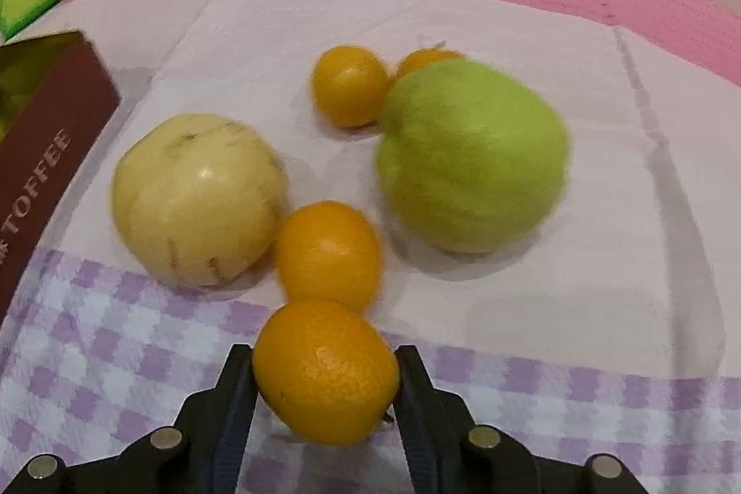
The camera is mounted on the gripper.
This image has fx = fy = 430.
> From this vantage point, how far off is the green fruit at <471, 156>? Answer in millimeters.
It's about 108 millimeters away.
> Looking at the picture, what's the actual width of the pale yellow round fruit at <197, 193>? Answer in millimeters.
I'd estimate 59 millimeters.
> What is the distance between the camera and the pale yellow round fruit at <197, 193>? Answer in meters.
I'd estimate 0.124 meters.
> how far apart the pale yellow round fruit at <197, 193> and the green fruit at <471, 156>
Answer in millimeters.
I'd say 80 millimeters.
